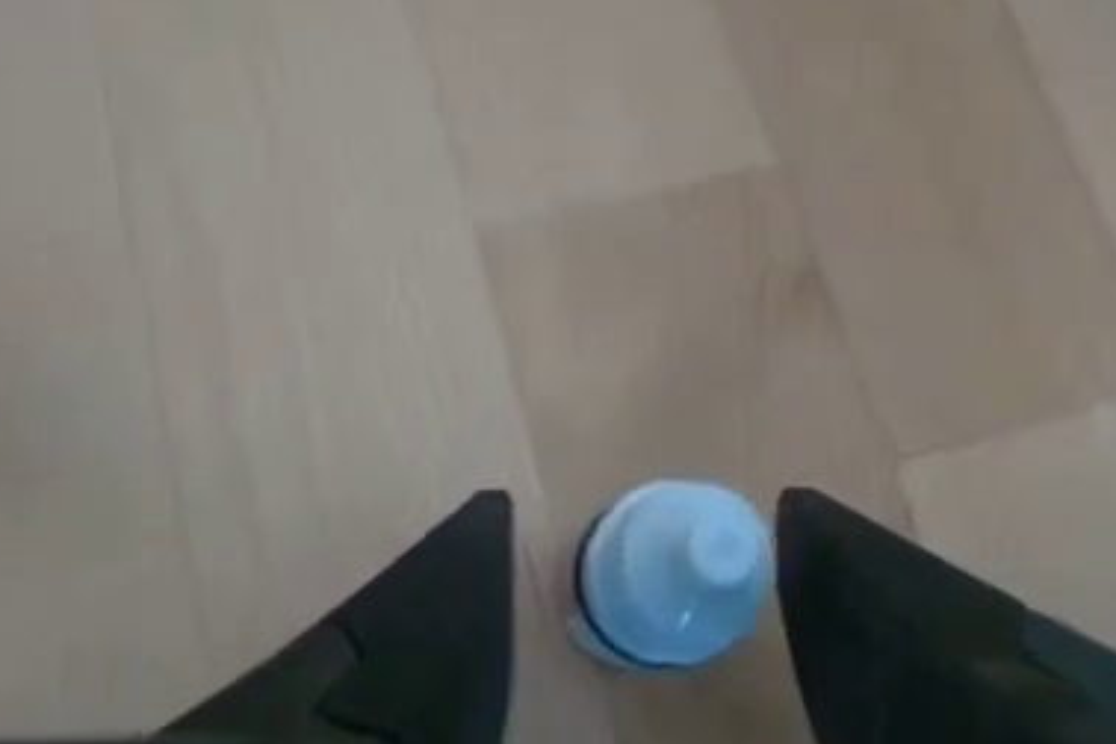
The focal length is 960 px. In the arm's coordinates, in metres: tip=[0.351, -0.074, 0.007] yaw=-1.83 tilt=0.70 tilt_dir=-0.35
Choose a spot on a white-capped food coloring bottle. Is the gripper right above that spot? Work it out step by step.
White-capped food coloring bottle: at (668, 577)
Spot straight below the gripper: (655, 543)
Error right in the image ≈ -0.002 m
Error up in the image ≈ -0.007 m
Image right, in the arm's axes = (cos(yaw), sin(yaw)) = (cos(-1.83), sin(-1.83)) = (-0.256, -0.967)
Image up, in the arm's axes = (-sin(yaw), cos(yaw)) = (0.967, -0.256)
Move = error right · image right + error up · image up = -0.002 · (-0.256, -0.967) + (-0.007) · (0.967, -0.256) = (-0.006, 0.004) m
New position = tip + move = (0.351, -0.074) + (-0.006, 0.004) = (0.345, -0.070) m
Length of the move = √((-0.006)² + 0.004²) = 0.007 m
Lined up (within 0.02 m)? 0.007 < 0.02, so yes
